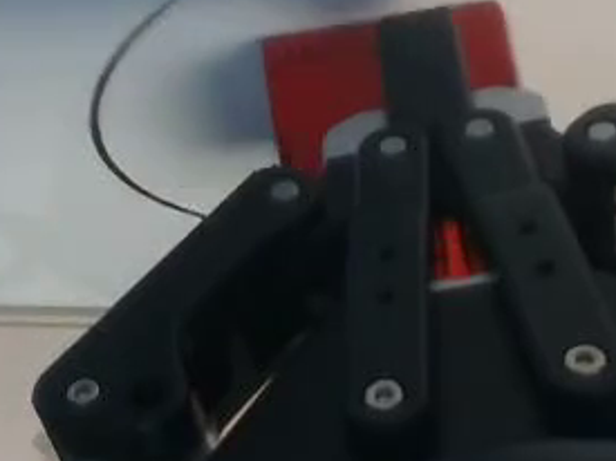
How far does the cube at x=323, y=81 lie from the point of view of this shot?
About 274 mm.
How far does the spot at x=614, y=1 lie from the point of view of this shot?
About 289 mm.
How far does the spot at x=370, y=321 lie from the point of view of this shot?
About 149 mm.
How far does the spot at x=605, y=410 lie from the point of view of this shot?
About 134 mm.
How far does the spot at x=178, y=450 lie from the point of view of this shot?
About 162 mm.
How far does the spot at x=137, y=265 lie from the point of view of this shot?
About 388 mm.
